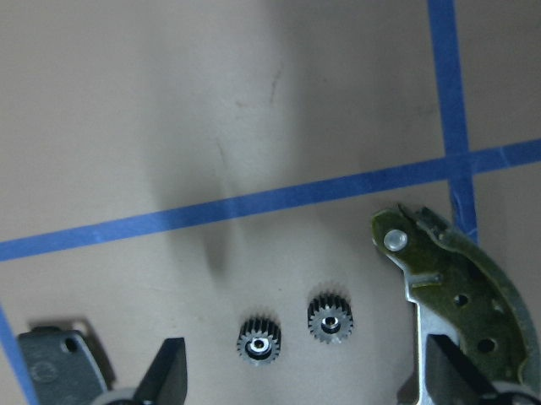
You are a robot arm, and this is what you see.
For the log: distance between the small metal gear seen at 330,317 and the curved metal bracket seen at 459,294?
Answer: 60 millimeters
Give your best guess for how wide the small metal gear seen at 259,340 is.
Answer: 21 millimeters
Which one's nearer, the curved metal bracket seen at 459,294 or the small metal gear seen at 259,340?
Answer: The curved metal bracket
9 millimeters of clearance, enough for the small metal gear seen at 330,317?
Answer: Nope
